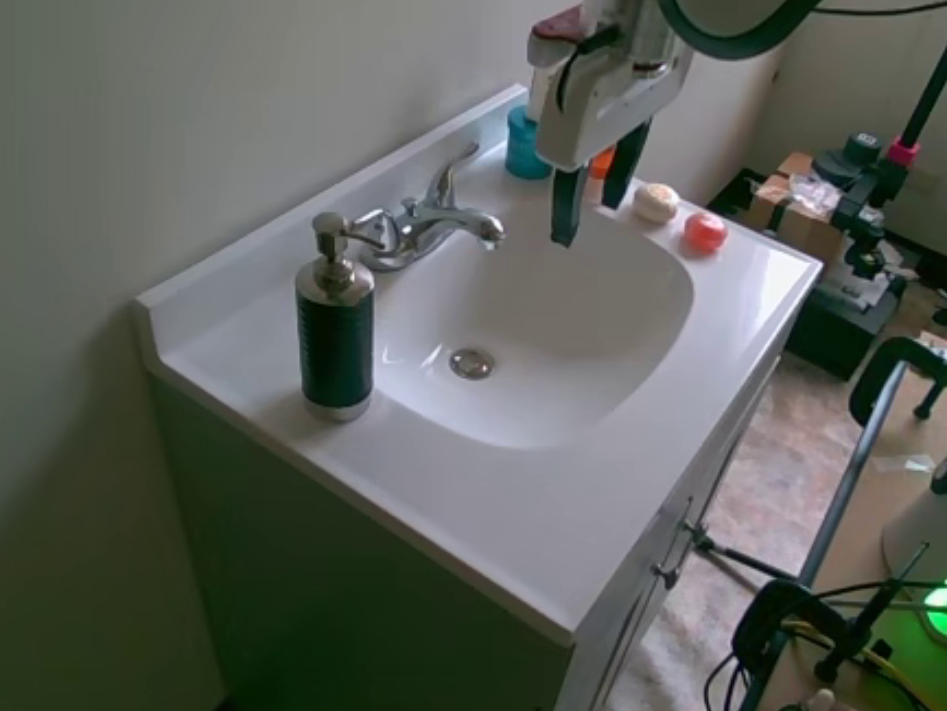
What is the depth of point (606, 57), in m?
0.664
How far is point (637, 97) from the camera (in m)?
0.720
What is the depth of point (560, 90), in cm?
63.6
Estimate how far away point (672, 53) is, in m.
0.672
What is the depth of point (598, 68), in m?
0.647
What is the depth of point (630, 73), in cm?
68.4
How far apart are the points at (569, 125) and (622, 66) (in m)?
0.065
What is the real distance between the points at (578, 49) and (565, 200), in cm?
14.9
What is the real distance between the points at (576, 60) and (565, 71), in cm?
1.4
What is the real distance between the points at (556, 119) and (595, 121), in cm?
3.5
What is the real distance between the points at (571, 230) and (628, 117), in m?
0.109
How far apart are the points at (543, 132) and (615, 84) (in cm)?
6.7
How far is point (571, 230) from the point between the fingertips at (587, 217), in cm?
5.2
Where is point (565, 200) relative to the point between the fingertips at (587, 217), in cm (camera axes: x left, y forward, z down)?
2.3, -6.5, -0.6
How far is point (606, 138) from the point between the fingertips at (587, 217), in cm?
11.5
